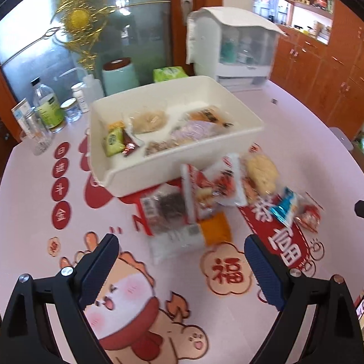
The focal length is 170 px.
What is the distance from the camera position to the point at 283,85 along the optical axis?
1583 mm

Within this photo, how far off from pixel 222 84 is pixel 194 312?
0.580 m

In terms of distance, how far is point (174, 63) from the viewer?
1.758ft

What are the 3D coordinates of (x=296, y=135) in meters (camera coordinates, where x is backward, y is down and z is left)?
(-0.405, -0.138, -0.331)

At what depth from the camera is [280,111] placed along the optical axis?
0.467m

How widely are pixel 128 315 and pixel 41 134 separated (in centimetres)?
54.9

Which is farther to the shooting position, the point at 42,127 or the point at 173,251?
the point at 42,127

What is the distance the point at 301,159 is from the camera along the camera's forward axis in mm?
355

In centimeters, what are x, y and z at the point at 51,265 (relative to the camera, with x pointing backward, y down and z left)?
(-22.5, 15.3, 24.7)

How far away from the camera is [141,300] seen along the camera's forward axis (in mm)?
208

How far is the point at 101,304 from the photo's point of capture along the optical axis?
7.82 inches

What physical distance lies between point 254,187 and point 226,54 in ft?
1.292

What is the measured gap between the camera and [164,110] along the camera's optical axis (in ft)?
1.451

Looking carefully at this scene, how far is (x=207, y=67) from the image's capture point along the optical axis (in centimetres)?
45.2

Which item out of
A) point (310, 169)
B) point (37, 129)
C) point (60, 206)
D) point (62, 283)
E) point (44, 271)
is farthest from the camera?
point (37, 129)

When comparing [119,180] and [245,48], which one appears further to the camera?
[245,48]

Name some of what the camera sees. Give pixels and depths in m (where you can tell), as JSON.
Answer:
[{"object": "bin", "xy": [181, 168]}, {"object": "loose snacks", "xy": [209, 196], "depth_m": 0.246}]

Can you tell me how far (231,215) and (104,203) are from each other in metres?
0.231
